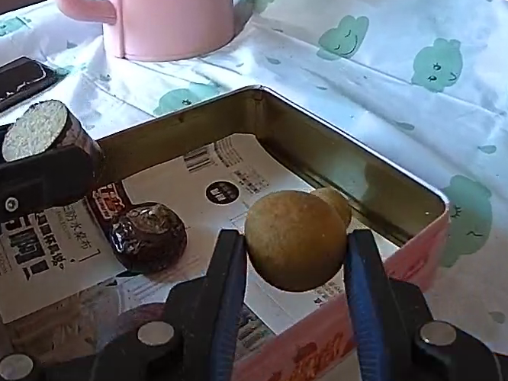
- Width across the round brownish-green fruit seen at (291, 229), please. Reply in plain English.
- Close to 25 mm.
- What is the distance between the camera and the dark round fruit seen at (147, 236)? Reply in plain English.
- I'd say 207 mm.
- what depth is the round brownish-green fruit seen at (291, 229) at
Reply in plain English.
- Its depth is about 110 mm.
